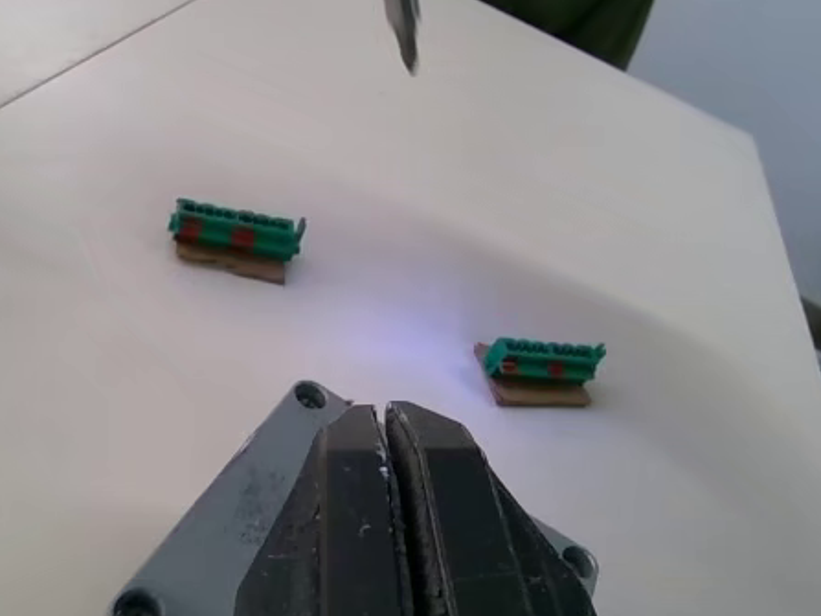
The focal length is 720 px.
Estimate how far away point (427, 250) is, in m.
0.323
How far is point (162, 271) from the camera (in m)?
0.260
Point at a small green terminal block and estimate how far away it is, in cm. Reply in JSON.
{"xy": [245, 232], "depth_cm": 26.3}
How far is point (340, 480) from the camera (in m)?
0.073
